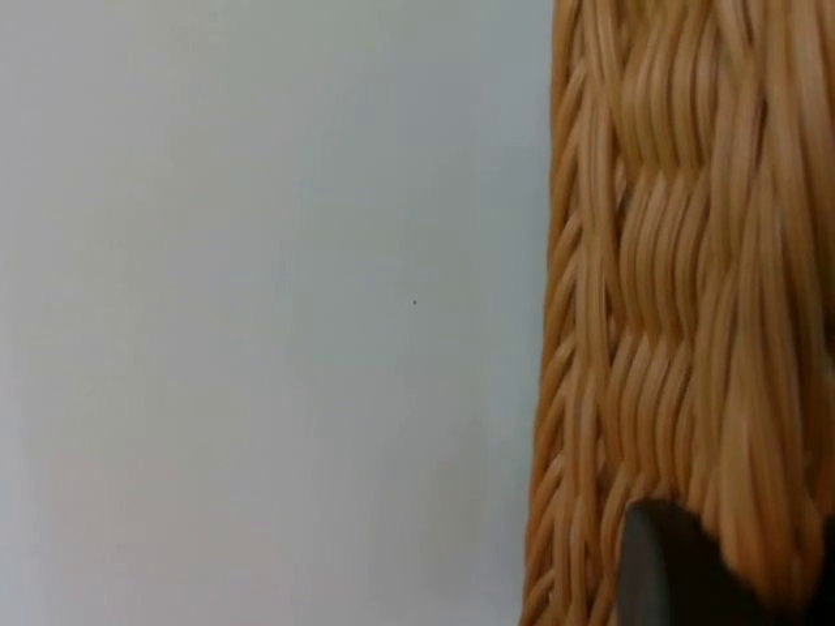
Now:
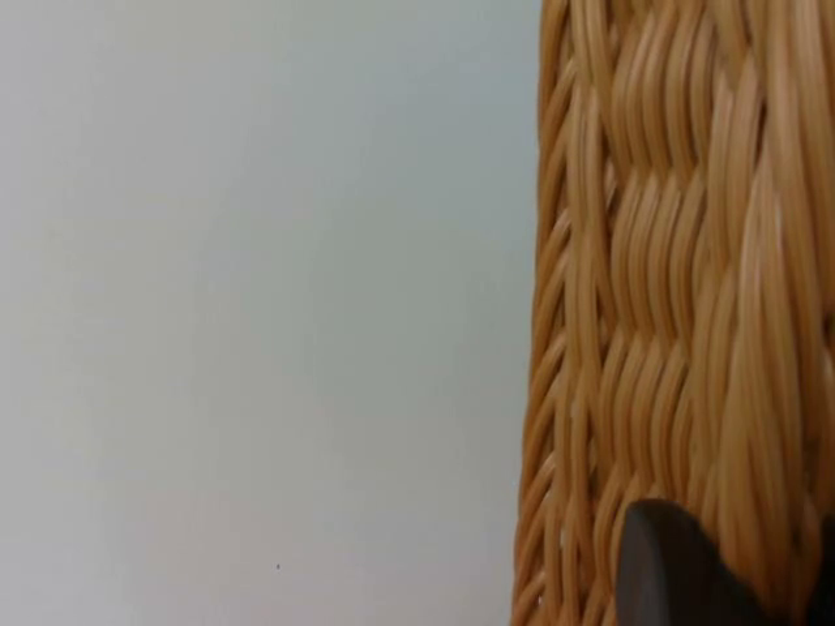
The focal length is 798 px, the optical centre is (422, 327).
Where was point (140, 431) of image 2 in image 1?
out of view
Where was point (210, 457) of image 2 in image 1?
out of view
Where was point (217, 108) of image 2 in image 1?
out of view
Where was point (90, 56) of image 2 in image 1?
out of view
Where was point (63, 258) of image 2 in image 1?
out of view
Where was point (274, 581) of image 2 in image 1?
out of view
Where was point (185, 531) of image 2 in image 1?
out of view
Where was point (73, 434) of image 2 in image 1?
out of view
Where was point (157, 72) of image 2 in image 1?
out of view
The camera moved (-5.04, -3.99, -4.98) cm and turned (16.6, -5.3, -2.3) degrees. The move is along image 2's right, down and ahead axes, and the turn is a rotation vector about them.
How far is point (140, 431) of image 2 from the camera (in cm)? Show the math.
Same point in image 1: out of view, so can't triangulate
Depth ~ 23.0 cm
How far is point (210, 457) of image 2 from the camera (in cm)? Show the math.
Same point in image 1: out of view, so can't triangulate
Depth ~ 23.8 cm
